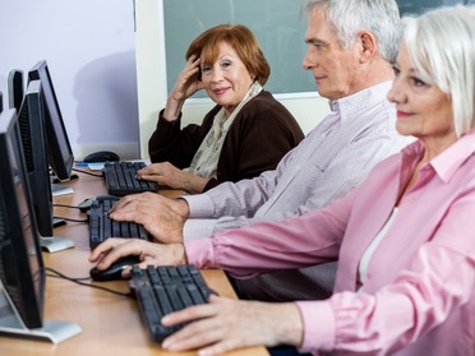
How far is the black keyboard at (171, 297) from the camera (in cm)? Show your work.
Opposite edges: (131, 292), (215, 292)
Actual span ≈ 14.6 cm
Apparent span = 215 − 131 = 84 px
Focal length ≈ 910 px
Distance = focal length × actual span / apparent span = 910 × 14.6 / 84 = 158.2 cm
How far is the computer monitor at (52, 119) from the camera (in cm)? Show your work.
Opposite edges: (36, 63), (67, 179)
Actual span ≈ 33.8 cm
Apparent span = √((67 − 36)² + (179 − 63)²) = 120 px
Distance = focal length × actual span / apparent span = 910 × 33.8 / 120 = 256.3 cm
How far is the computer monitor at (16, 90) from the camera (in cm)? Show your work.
Opposite edges: (16, 69), (16, 111)
Actual span ≈ 11.9 cm
Apparent span = 111 − 69 = 42 px
Distance = focal length × actual span / apparent span = 910 × 11.9 / 42 = 257.8 cm
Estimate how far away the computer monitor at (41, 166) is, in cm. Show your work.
Opposite edges: (28, 84), (61, 251)
Actual span ≈ 36.4 cm
Apparent span = √((61 − 28)² + (251 − 84)²) = 170 px
Distance = focal length × actual span / apparent span = 910 × 36.4 / 170 = 194.8 cm
